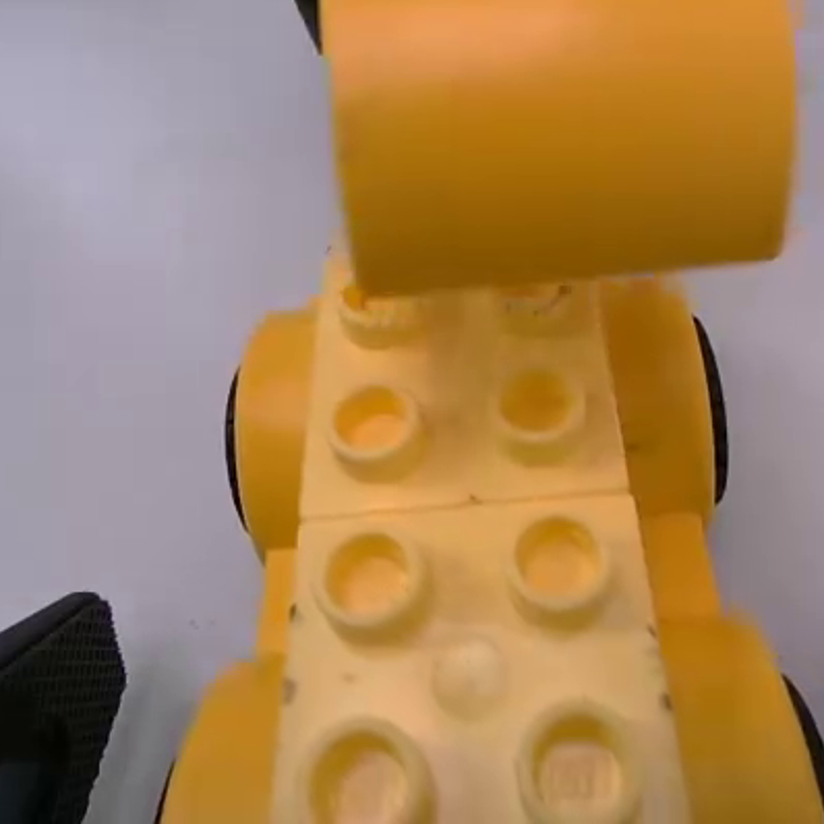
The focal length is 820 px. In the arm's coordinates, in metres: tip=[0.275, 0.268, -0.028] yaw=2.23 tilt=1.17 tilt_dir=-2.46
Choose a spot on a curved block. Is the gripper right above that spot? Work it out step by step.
Curved block: at (560, 79)
Where the gripper would land: (505, 634)
Offset right in the image ≈ 0.008 m
Offset up in the image ≈ 0.012 m
Image right, in the arm's axes = (cos(yaw), sin(yaw)) = (cos(2.23), sin(2.23)) = (-0.612, 0.790)
Image up, in the arm's axes = (-sin(yaw), cos(yaw)) = (-0.790, -0.612)
Move = offset right × image right + offset up × image up = 0.008 × (-0.612, 0.790) + 0.012 × (-0.790, -0.612) = (-0.014, -0.001) m
Goal = tip + move = (0.275, 0.268) + (-0.014, -0.001) = (0.261, 0.267) m
Distance to move = √((-0.014)² + (-0.001)²) = 0.014 m
Lined up (within 0.02 m)? 0.014 < 0.02, so yes
